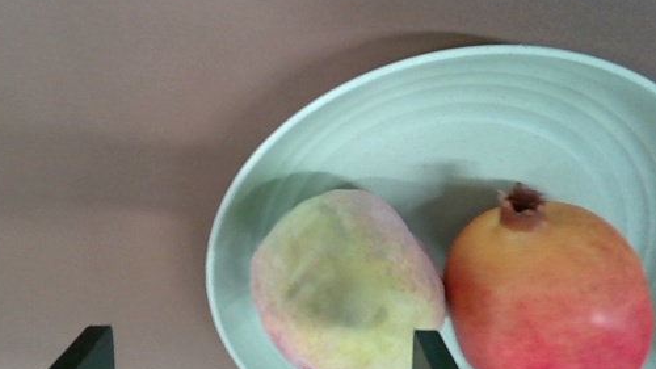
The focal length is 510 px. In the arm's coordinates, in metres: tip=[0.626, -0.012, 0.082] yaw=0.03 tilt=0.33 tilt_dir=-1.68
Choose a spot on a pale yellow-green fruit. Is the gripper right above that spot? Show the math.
Pale yellow-green fruit: pixel (347, 289)
Going straight down, the gripper lands at: (274, 283)
Gap right in the picture ≈ 0.026 m
Gap up in the picture ≈ 0.003 m
Picture right, in the arm's axes = (cos(yaw), sin(yaw)) = (cos(0.03), sin(0.03)) = (1.000, 0.030)
Picture up, in the arm's axes = (-sin(yaw), cos(yaw)) = (-0.030, 1.000)
Move = gap right · picture right + gap up · picture up = 0.026 · (1.000, 0.030) + 0.003 · (-0.030, 1.000) = (0.026, 0.004) m
Target = tip + move = (0.626, -0.012) + (0.026, 0.004) = (0.652, -0.008) m
Length of the move = √(0.026² + 0.004²) = 0.026 m
Lined up (within 0.02 m)? 0.026 ≥ 0.02, so no
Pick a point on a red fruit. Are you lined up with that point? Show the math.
Red fruit: pixel (551, 301)
Going straight down, the gripper lands at: (274, 283)
Gap right in the picture ≈ 0.098 m
Gap up in the picture ≈ 0.002 m
Picture right, in the arm's axes = (cos(yaw), sin(yaw)) = (cos(0.03), sin(0.03)) = (1.000, 0.030)
Picture up, in the arm's axes = (-sin(yaw), cos(yaw)) = (-0.030, 1.000)
Move = gap right · picture right + gap up · picture up = 0.098 · (1.000, 0.030) + 0.002 · (-0.030, 1.000) = (0.098, 0.005) m
Target = tip + move = (0.626, -0.012) + (0.098, 0.005) = (0.724, -0.007) m
Length of the move = √(0.098² + 0.005²) = 0.098 m
Lined up (within 0.02 m)? 0.098 ≥ 0.02, so no
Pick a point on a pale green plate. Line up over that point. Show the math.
Pale green plate: pixel (469, 121)
Going straight down, the gripper lands at: (274, 283)
Gap right in the picture ≈ 0.078 m
Gap up in the picture ≈ 0.046 m
Picture right, in the arm's axes = (cos(yaw), sin(yaw)) = (cos(0.03), sin(0.03)) = (1.000, 0.030)
Picture up, in the arm's axes = (-sin(yaw), cos(yaw)) = (-0.030, 1.000)
Move = gap right · picture right + gap up · picture up = 0.078 · (1.000, 0.030) + 0.046 · (-0.030, 1.000) = (0.077, 0.048) m
Target = tip + move = (0.626, -0.012) + (0.077, 0.048) = (0.703, 0.036) m
Length of the move = √(0.077² + 0.048²) = 0.091 m
Lined up to begin with (within 0.02 m)? 0.091 ≥ 0.02, so no
